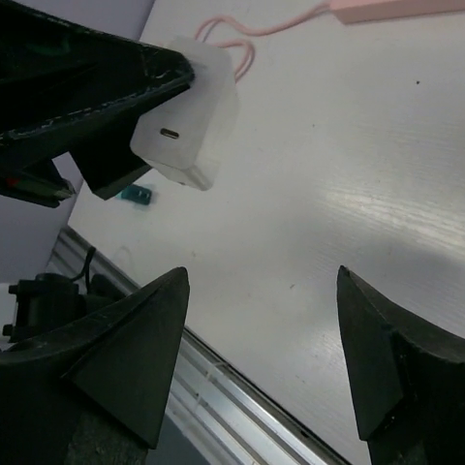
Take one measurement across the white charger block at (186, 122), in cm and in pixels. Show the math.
Physical size ≈ 5.9 cm
Edges: (166, 177), (215, 46)
Apparent size = √((215 - 166)² + (177 - 46)²) = 140 px
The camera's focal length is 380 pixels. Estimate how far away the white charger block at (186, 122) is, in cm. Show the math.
Depth = focal length × physical size / apparent size = 380 × 5.9 / 140 = 16.0 cm
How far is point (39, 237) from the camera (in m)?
0.728
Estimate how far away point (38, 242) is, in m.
0.729
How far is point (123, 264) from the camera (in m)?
0.599
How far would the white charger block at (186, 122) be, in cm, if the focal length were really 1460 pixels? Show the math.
Depth = focal length × physical size / apparent size = 1460 × 5.9 / 140 = 61.5 cm
